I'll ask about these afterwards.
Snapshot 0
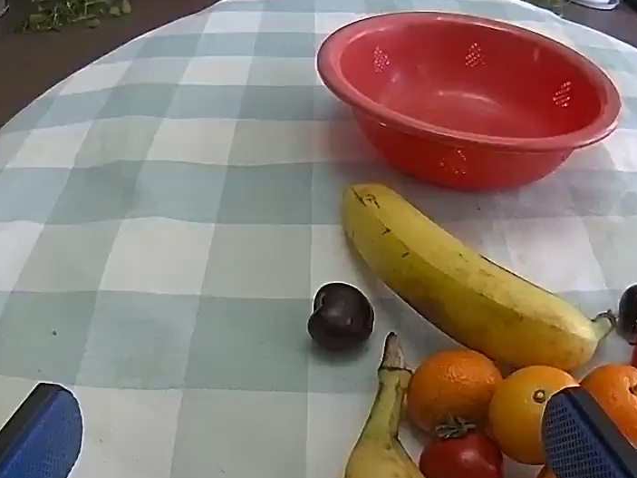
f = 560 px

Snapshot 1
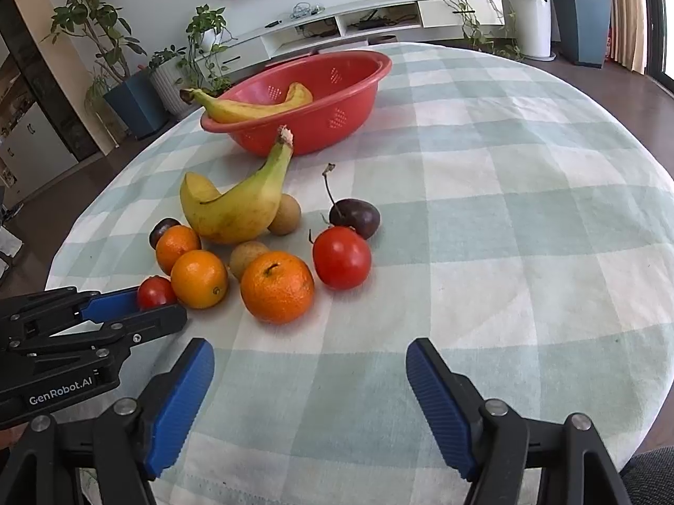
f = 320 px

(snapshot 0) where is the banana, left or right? Right
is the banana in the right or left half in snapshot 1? Left
